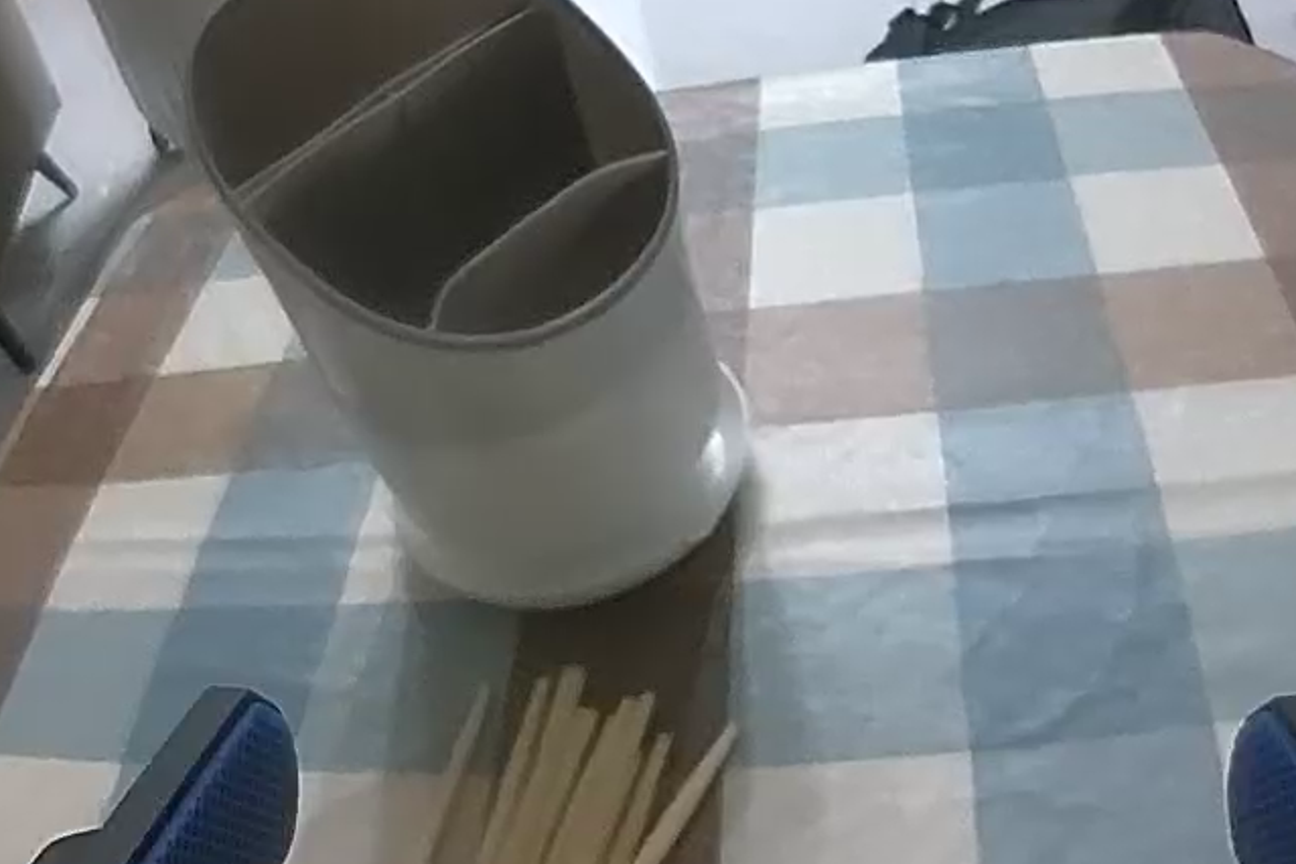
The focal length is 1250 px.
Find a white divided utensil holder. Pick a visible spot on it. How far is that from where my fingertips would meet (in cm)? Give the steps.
Where the fingertips would meet: at (779, 701), depth ≈ 12.9 cm
White divided utensil holder: at (449, 169), depth ≈ 32.9 cm
Forward = object depth - fingertip depth = 32.9 - 12.9 = 20.0 cm
Right of the fingertips ≈ -8.8 cm
Down from the fingertips ≈ -8.8 cm
Straight-line distance = sqrt(forward^2 + right^2 + down^2) = sqrt(20.0^2 + (-8.8)^2 + (-8.8)^2) = 23.6 cm
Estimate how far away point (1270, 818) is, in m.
0.102
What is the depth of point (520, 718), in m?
0.334
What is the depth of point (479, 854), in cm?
29.8
